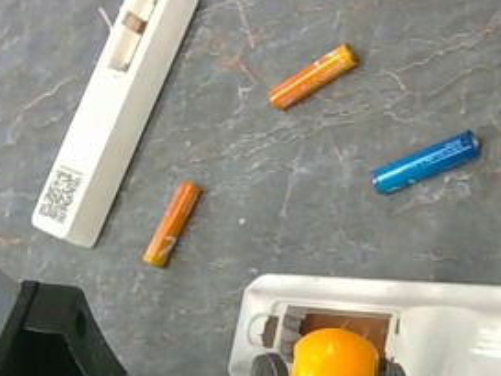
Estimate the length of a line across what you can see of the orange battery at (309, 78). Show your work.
True size ≈ 4.3 cm
Edge pixels: (270, 103), (351, 53)
Size in pixels = √((351 − 270)² + (103 − 53)²) = 95 px
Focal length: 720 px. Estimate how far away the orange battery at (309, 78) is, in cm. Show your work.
Depth = focal length × true size / size in pixels = 720 × 4.3 / 95 = 32.6 cm
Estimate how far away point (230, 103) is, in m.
0.35
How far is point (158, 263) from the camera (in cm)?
33.9
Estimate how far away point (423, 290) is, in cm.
24.4
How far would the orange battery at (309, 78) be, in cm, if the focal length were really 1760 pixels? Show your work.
Depth = focal length × true size / size in pixels = 1760 × 4.3 / 95 = 79.7 cm
